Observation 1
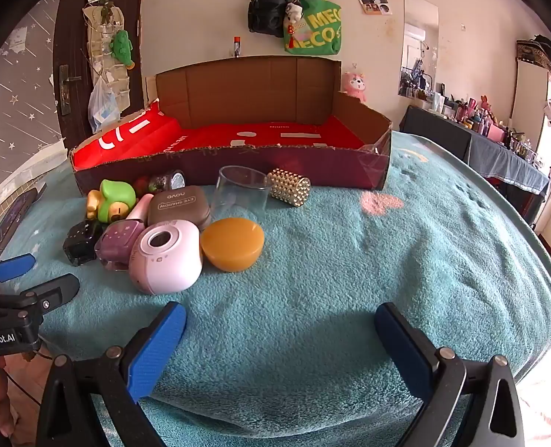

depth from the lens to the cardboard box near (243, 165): 0.194 m
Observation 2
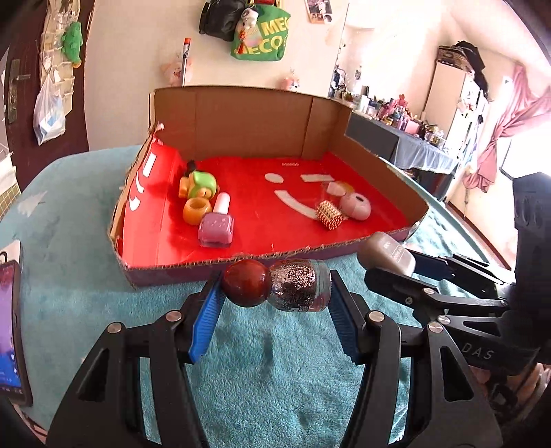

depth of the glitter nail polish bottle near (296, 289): 0.099 m
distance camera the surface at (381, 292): 0.125 m
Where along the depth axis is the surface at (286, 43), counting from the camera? 1.038 m
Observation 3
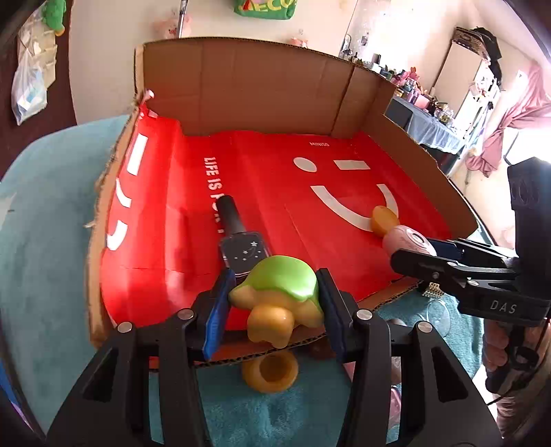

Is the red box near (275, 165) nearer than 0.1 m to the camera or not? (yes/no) no
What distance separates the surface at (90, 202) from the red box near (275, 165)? 0.217 m
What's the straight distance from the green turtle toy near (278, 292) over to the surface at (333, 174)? 0.217 m
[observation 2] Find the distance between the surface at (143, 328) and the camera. 0.067 m
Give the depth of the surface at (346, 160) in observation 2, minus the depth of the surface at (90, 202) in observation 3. 0.230 m
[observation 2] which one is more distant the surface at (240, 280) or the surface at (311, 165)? the surface at (311, 165)
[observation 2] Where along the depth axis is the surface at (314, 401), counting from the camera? 0.111 m
